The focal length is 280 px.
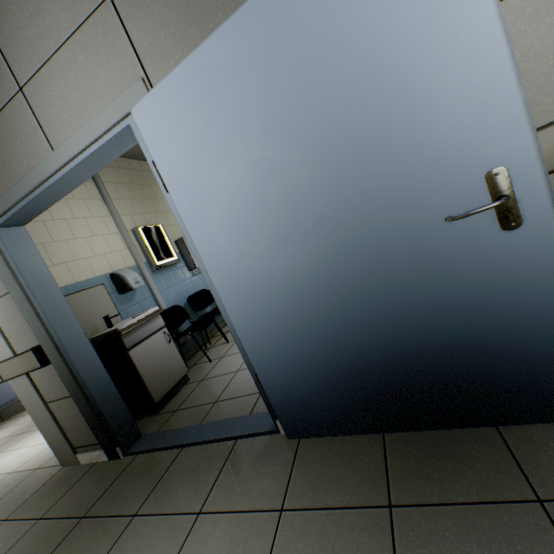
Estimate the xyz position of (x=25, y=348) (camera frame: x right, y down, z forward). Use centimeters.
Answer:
(-213, 60, 235)

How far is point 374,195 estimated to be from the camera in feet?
3.67

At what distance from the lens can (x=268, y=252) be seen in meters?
1.36

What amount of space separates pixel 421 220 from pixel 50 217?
147 inches

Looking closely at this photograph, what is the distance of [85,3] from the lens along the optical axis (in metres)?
1.43

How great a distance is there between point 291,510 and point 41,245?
3.36 meters

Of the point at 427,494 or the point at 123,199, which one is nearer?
the point at 427,494

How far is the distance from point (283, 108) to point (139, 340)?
2.67 metres

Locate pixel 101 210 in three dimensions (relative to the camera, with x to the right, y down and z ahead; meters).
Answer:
(-2.37, -0.90, 3.75)

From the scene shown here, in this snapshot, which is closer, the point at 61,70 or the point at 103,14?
the point at 103,14

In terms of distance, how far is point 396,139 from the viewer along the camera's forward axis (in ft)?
3.41

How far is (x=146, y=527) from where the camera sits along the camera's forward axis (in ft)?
5.04

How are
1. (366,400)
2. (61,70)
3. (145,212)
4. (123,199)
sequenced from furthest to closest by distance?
(145,212), (123,199), (61,70), (366,400)

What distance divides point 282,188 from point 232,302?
2.19ft

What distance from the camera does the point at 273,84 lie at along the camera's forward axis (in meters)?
1.13

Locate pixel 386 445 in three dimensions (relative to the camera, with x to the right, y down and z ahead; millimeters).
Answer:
(551, 847, 1394)

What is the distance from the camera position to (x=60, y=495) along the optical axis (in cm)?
220

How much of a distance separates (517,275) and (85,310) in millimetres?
3685

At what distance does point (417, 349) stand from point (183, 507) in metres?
1.54

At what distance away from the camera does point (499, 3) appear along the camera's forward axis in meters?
0.88

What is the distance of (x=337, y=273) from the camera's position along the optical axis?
4.17ft

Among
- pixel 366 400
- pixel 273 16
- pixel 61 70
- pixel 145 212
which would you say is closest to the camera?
pixel 273 16

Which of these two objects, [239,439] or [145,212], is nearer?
[239,439]
